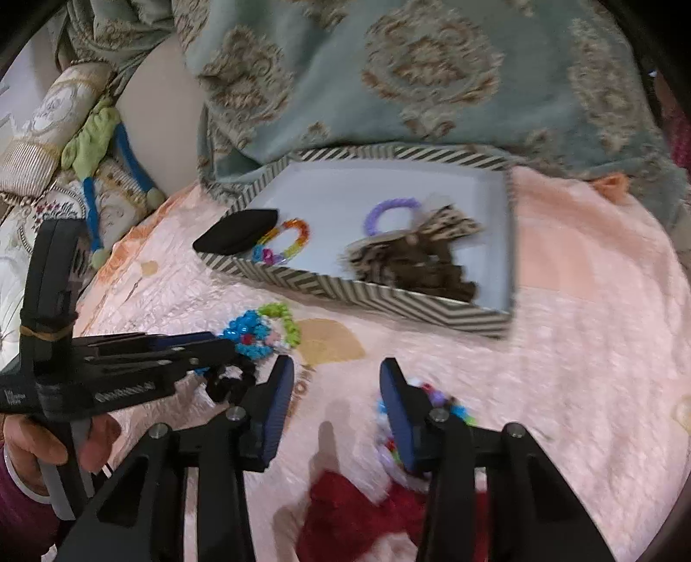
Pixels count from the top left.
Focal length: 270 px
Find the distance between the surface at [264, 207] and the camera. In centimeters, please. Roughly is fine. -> 35
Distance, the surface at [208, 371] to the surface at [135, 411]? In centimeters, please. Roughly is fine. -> 11
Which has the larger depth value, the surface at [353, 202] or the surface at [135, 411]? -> surface at [353, 202]
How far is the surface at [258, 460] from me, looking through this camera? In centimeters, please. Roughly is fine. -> 6
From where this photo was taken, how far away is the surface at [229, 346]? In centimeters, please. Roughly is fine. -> 18
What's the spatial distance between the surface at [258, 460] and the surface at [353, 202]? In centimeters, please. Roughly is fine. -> 29
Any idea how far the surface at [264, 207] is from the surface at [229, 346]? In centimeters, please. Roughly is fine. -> 23
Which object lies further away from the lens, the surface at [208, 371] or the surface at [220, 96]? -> surface at [220, 96]
